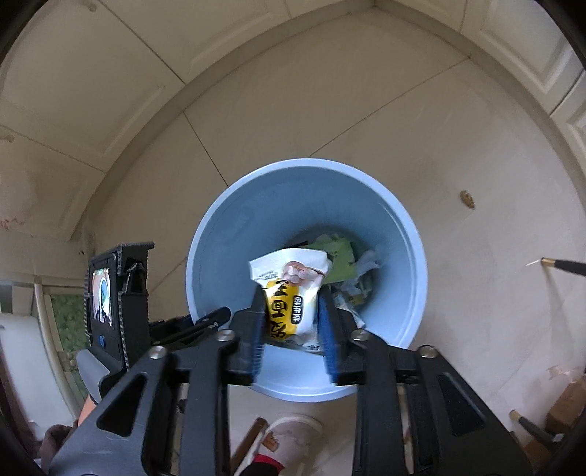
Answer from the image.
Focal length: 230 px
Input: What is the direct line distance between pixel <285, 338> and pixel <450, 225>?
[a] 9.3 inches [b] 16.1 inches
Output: b
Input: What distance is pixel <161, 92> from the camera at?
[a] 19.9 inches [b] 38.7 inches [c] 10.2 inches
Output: a
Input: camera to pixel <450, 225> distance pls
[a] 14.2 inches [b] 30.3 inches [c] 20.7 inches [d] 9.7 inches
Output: a
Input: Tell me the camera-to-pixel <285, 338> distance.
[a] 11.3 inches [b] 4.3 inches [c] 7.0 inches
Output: b
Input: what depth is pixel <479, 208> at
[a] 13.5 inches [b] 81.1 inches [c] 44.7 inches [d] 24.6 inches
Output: a
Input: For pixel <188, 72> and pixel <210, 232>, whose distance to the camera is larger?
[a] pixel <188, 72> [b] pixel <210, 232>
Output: a
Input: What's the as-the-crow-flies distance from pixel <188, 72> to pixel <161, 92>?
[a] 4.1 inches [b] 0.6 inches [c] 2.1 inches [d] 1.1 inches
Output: a
